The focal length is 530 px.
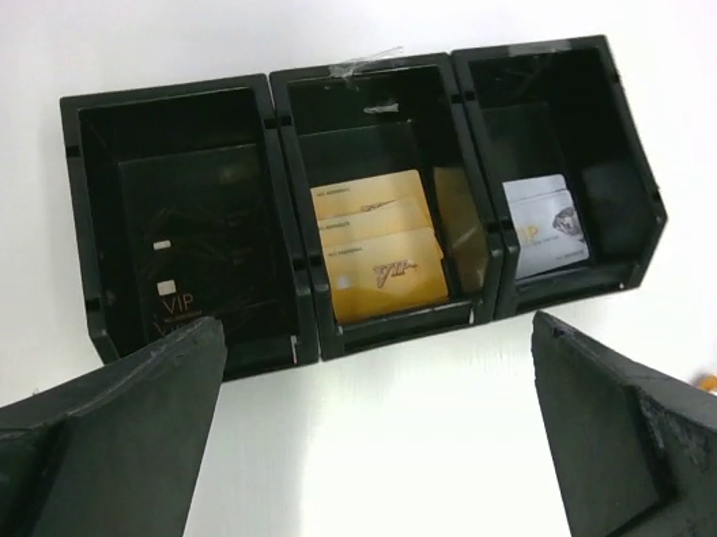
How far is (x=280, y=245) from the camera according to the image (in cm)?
32.1

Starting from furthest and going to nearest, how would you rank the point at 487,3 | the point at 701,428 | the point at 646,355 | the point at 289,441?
the point at 487,3
the point at 646,355
the point at 289,441
the point at 701,428

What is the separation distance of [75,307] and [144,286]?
0.048 m

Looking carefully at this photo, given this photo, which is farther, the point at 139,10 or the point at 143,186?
the point at 139,10

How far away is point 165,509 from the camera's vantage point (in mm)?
110

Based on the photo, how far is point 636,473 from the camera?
86 mm

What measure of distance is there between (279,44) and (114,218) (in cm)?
19.0

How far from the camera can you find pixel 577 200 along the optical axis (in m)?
0.421

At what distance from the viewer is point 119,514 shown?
0.092 metres

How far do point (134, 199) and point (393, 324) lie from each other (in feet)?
0.661

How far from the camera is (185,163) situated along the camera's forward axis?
0.386 meters

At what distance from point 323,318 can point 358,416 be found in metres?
0.091

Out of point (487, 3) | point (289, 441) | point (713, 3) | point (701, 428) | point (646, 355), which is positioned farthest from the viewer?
point (713, 3)

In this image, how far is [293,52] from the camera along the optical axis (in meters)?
0.421

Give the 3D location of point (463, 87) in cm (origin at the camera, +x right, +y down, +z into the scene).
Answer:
(6.8, -11.8, 34.3)

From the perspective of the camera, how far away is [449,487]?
36.9cm

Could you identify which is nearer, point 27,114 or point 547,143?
point 27,114

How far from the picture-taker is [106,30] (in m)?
0.403

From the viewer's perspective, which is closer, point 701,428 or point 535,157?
point 701,428

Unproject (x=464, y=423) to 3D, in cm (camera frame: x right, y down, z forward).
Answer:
(7.6, 11.1, 37.9)

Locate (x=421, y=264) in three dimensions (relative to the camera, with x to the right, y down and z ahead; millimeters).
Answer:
(46, -3, 393)

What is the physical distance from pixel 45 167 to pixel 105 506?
1.173ft

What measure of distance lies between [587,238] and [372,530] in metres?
0.269
